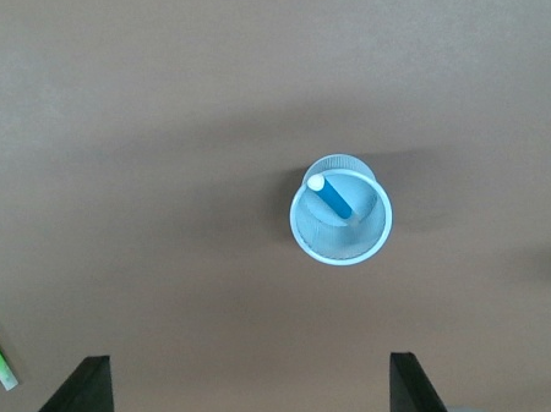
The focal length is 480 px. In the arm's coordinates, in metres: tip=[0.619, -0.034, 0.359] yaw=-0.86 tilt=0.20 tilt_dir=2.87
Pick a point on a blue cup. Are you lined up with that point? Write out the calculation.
Blue cup: at (334, 239)
Spot straight below the gripper: (317, 188)
Error right in the picture ≈ 0.015 m
Error up in the picture ≈ -0.063 m
Picture right, in the arm's axes = (cos(yaw), sin(yaw)) = (cos(-0.86), sin(-0.86)) = (0.652, -0.758)
Picture up, in the arm's axes = (-sin(yaw), cos(yaw)) = (0.758, 0.652)
Move = error right * picture right + error up * picture up = 0.015 * (0.652, -0.758) + (-0.063) * (0.758, 0.652) = (-0.038, -0.052) m
Goal = tip + move = (0.619, -0.034) + (-0.038, -0.052) = (0.581, -0.086) m
Distance to move = sqrt((-0.038)^2 + (-0.052)^2) = 0.064 m
Lined up (within 0.02 m)? 0.064 >= 0.02, so no
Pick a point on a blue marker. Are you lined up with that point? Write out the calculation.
Blue marker: at (318, 183)
Spot straight below the gripper: (317, 188)
Error right in the picture ≈ 0.003 m
Error up in the picture ≈ 0.010 m
Picture right, in the arm's axes = (cos(yaw), sin(yaw)) = (cos(-0.86), sin(-0.86)) = (0.652, -0.758)
Picture up, in the arm's axes = (-sin(yaw), cos(yaw)) = (0.758, 0.652)
Move = error right * picture right + error up * picture up = 0.003 * (0.652, -0.758) + 0.010 * (0.758, 0.652) = (0.010, 0.004) m
Goal = tip + move = (0.619, -0.034) + (0.010, 0.004) = (0.629, -0.030) m
Distance to move = sqrt(0.010^2 + 0.004^2) = 0.011 m
Lined up (within 0.02 m)? 0.011 < 0.02, so yes
